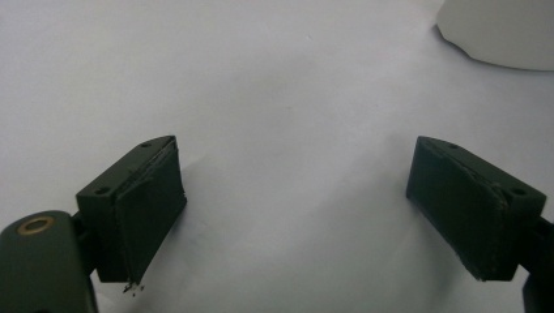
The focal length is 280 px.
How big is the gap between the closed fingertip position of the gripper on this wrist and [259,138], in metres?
0.019

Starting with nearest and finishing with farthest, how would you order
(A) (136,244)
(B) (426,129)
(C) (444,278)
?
(A) (136,244)
(C) (444,278)
(B) (426,129)

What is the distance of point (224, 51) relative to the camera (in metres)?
0.133

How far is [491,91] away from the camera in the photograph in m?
0.127

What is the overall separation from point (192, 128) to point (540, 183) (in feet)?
0.455

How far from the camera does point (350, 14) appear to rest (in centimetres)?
14.5

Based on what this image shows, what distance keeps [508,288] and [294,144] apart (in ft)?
0.268

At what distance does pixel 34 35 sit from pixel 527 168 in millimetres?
224

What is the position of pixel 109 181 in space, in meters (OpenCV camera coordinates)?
(-0.038, 0.006, 0.064)

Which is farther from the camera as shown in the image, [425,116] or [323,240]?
[425,116]

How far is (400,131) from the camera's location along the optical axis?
0.385ft

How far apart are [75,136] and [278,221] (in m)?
0.088

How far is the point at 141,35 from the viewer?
0.135 metres

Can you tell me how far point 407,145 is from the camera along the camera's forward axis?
11.5cm

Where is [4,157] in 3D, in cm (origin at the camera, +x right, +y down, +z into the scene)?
(-10.5, 0.0, 10.8)

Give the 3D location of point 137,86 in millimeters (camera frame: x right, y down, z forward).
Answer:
(-61, -31, 123)

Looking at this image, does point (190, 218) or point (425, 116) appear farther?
point (425, 116)

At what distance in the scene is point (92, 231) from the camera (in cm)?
6.1

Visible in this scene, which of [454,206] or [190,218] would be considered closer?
[454,206]

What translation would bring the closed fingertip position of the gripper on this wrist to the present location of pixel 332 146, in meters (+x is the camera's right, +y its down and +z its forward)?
(0.012, -0.006, 0.002)

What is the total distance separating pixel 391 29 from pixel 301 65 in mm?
53

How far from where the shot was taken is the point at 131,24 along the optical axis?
0.138 meters

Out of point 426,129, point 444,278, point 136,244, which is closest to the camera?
point 136,244

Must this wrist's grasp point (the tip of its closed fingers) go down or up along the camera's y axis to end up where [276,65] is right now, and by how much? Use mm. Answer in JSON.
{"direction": "up", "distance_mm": 44}

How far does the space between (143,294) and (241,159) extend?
56 millimetres

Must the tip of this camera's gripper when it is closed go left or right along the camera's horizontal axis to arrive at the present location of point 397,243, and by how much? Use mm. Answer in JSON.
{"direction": "right", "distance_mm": 32}

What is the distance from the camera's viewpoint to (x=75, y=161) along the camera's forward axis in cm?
10.8
